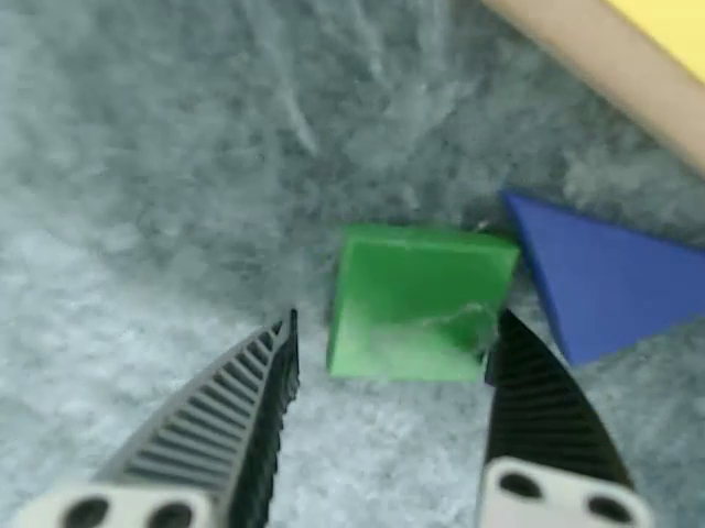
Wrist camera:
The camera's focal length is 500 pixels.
[request] What's the range from the camera to pixel (696, 80)?
[a] 3.4 inches
[b] 6.8 inches
[reply] a
[request] how far away is the dark blue triangle at (606, 281) from the camera in this shot
[a] 6.8 inches
[b] 4.3 inches
[reply] b
[request] Distance, the green square at (419, 303) to the dark blue triangle at (606, 281)?
[a] 0.5 inches
[b] 0.9 inches
[c] 1.6 inches
[d] 2.8 inches
[reply] c
[request] Between pixel (65, 440) and pixel (196, 191), what's closest to the camera?
[a] pixel (65, 440)
[b] pixel (196, 191)
[reply] b
[request] Roughly how far is pixel (65, 440) from pixel (400, 172) in the actual scene?
[a] 1.0 inches
[b] 2.1 inches
[c] 4.5 inches
[reply] c
